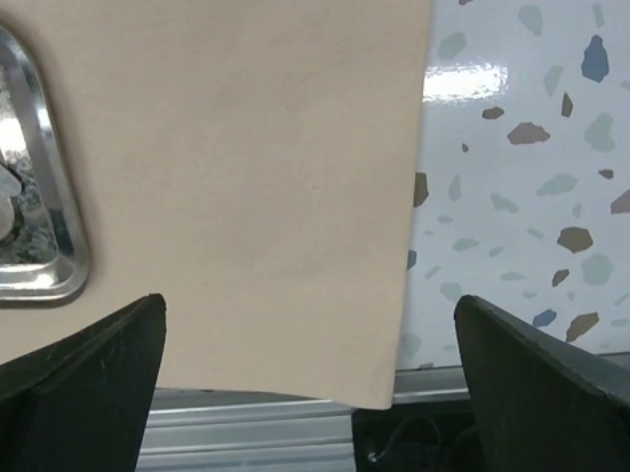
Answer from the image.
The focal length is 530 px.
1. Quick one: depth of pixel <423, 458>?
Approximately 37.5 cm.
2. What's the distance to pixel <139, 231> from the camera position?
Approximately 29.0 cm.
3. Say how far pixel <139, 231> is from pixel <154, 263>.
Approximately 2.2 cm.
4. Estimate the distance between the camera and pixel <287, 90>.
Approximately 25.2 cm.
5. Tell me which of pixel <176, 228> and pixel <103, 8> is more distant from the lens.
Pixel <176, 228>.
6. How far does pixel <529, 80> lie from the point of view of this shot?
Approximately 25.2 cm.
7. Is the camera more than 40 cm away from pixel <154, 263>? (yes/no)
No.
8. I'd like to know the distance between pixel <423, 458> and pixel <103, 8>.
Approximately 34.4 cm.
